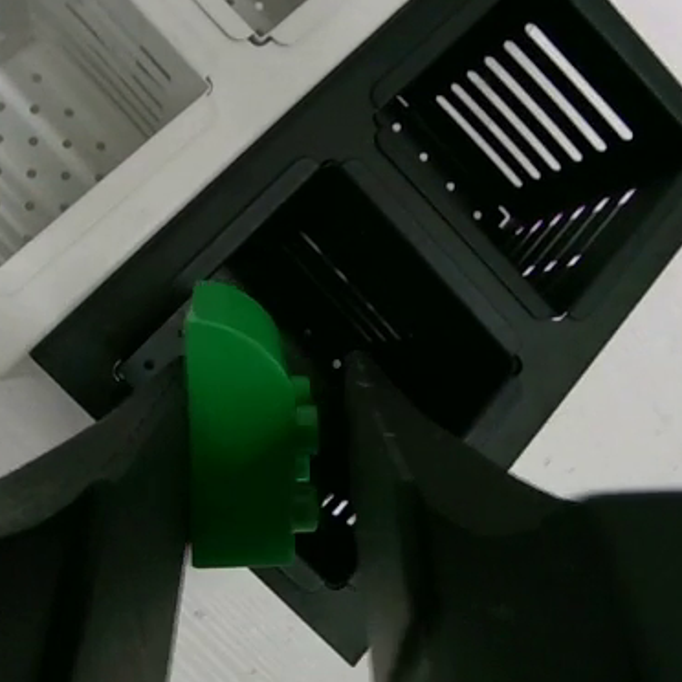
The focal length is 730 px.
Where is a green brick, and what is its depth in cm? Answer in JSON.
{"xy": [241, 437], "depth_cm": 12.8}
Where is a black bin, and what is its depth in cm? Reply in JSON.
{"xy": [341, 143], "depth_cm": 18.7}
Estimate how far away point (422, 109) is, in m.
0.303
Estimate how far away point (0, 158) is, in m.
0.266
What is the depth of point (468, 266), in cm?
19.2
